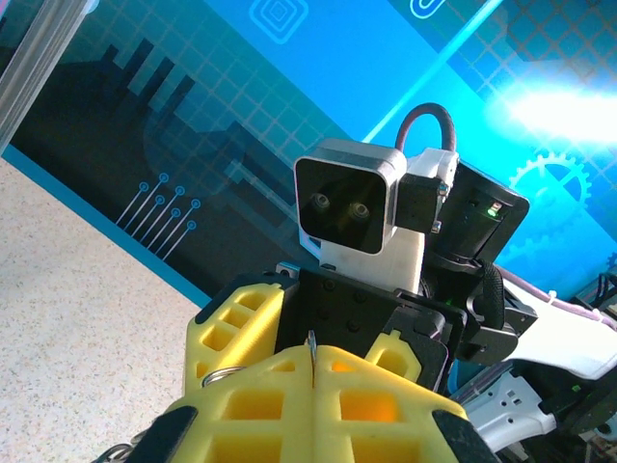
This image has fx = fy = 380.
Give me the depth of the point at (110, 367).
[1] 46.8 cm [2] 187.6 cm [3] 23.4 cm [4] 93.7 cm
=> 1
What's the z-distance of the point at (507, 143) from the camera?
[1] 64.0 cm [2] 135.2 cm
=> 1
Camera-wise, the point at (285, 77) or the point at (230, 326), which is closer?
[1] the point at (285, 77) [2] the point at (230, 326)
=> 2
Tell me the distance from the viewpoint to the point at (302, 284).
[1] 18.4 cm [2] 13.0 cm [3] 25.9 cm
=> 1
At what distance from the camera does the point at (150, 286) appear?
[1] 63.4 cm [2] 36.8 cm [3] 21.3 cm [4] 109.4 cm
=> 1
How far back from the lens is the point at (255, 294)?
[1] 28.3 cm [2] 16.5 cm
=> 2
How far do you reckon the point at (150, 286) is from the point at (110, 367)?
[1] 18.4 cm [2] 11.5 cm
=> 1
